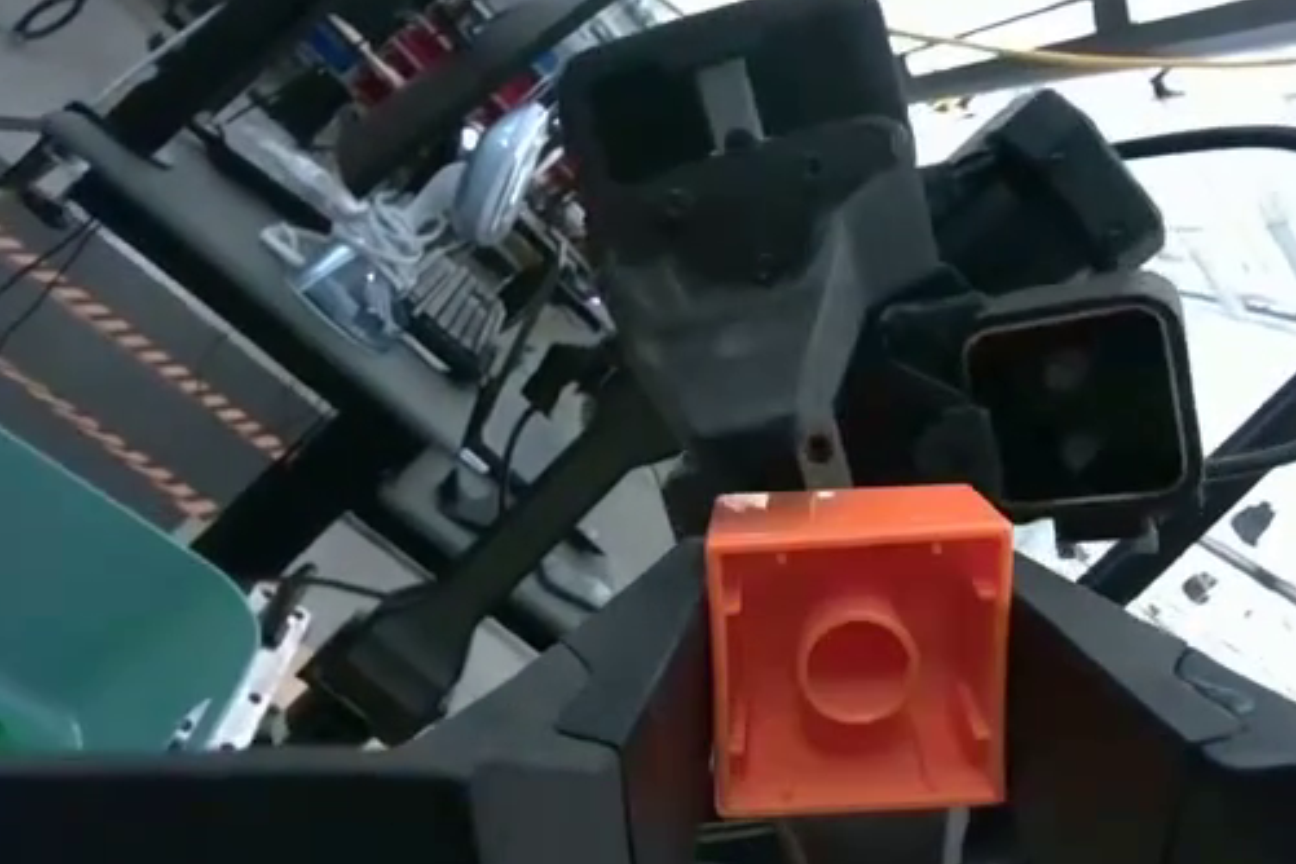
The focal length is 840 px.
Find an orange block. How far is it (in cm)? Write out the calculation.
Pixel: (860, 575)
Endpoints: (856, 489), (869, 810)
Span in the image = sqrt((869 - 856)**2 + (810 - 489)**2) = 321 px
True span ~ 3.5 cm
Depth = focal length * true span / span in the image = 840 * 3.5 / 321 = 9.2 cm
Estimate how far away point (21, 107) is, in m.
2.849
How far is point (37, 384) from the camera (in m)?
1.979
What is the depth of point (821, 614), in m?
0.088
